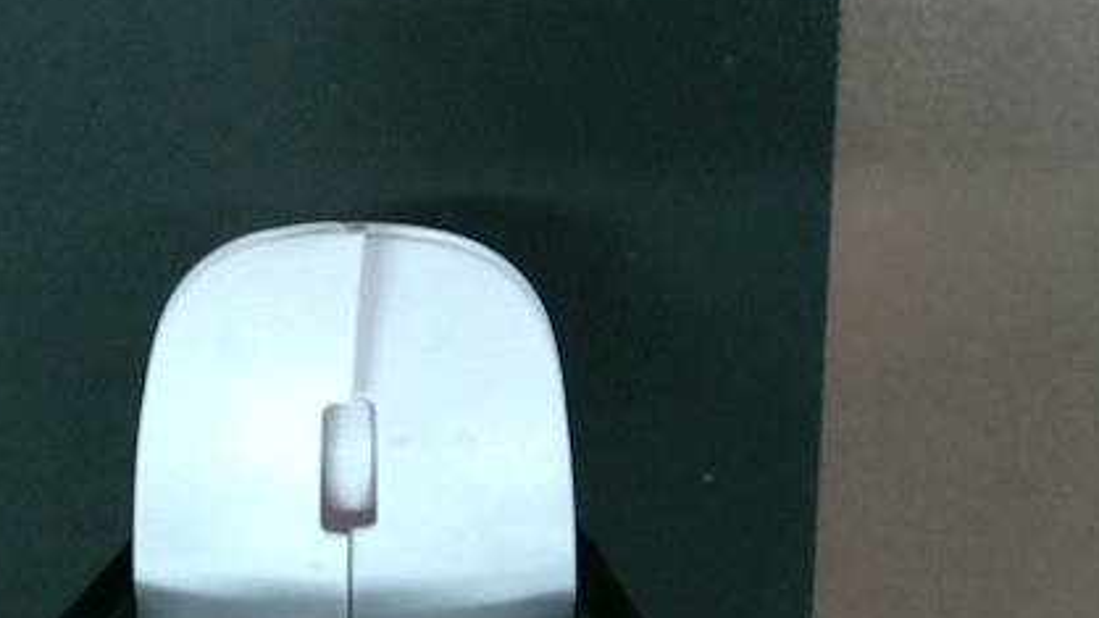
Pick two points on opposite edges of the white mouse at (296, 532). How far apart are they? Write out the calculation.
True size: about 5.3 cm
Endpoints: (135, 532), (571, 532)
Apparent size = 571 - 135 = 436 px
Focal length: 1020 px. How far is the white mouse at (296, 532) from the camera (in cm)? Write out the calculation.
Depth = focal length * true size / apparent size = 1020 * 5.3 / 436 = 12.4 cm
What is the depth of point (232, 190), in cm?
17.5
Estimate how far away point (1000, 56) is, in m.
0.167
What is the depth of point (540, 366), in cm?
12.6
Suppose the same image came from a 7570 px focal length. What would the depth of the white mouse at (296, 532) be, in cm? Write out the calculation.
Depth = focal length * true size / apparent size = 7570 * 5.3 / 436 = 92.0 cm
